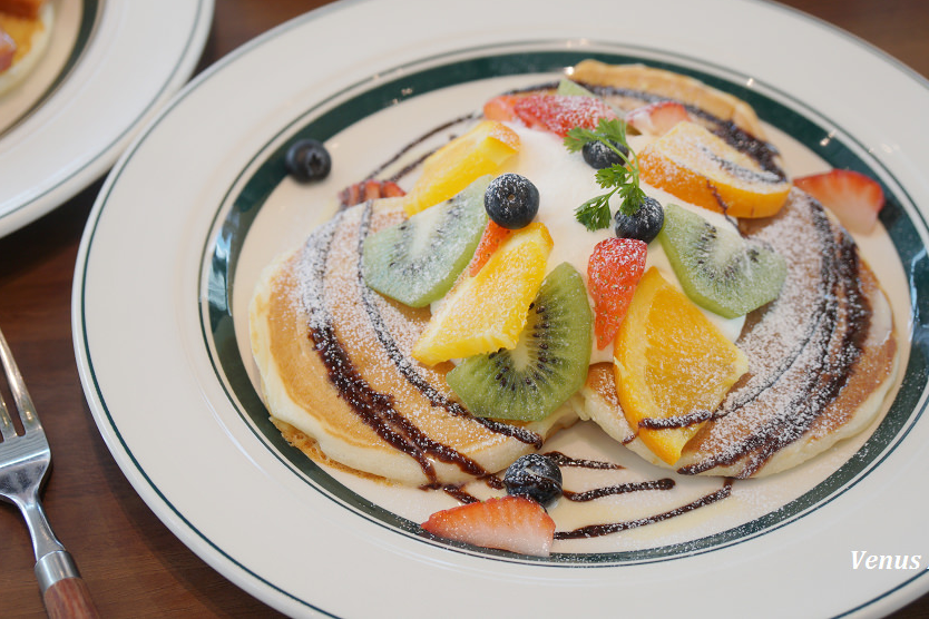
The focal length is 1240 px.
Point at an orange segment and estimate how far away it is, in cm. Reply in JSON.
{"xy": [671, 364], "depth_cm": 34.4}
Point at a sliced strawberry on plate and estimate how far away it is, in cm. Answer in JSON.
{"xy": [549, 110], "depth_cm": 39.7}
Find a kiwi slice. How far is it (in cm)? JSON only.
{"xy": [534, 356], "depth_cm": 34.6}
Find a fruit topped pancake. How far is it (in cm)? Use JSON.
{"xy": [580, 294], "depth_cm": 34.7}
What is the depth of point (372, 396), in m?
0.35
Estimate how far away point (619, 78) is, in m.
0.43
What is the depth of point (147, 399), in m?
0.34
